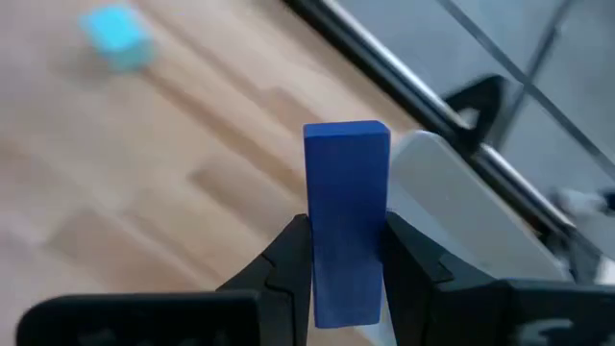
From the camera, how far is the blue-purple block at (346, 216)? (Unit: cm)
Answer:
9.4 cm
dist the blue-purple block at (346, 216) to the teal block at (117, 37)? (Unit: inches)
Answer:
8.8 in
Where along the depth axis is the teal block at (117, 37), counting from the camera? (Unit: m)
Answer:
0.218 m
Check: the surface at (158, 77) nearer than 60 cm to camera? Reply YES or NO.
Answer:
YES
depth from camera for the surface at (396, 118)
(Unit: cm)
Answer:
32.3 cm
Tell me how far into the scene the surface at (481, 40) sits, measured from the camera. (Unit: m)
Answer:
1.739 m
